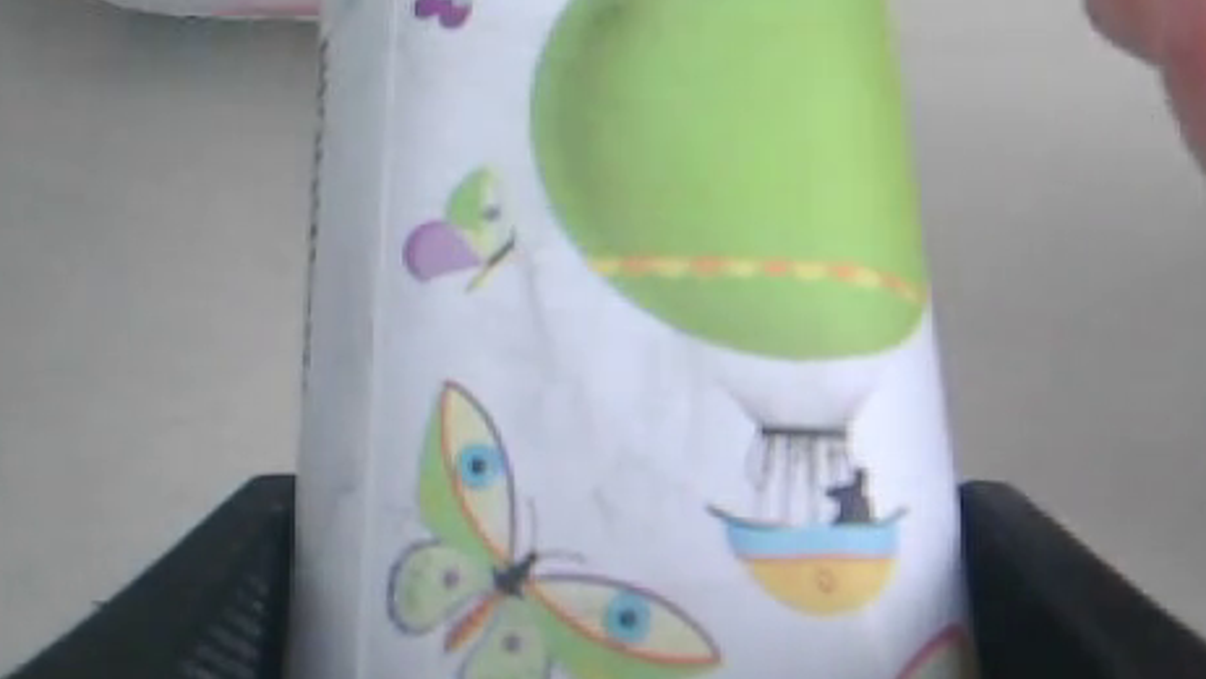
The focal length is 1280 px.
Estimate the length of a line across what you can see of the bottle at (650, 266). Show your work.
True span: about 5.1 cm
Opposite edges: (311, 266), (925, 266)
Span in the image = 925 - 311 = 614 px
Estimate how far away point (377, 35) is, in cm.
10.8
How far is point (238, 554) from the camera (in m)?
0.098
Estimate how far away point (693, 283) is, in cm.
9.5
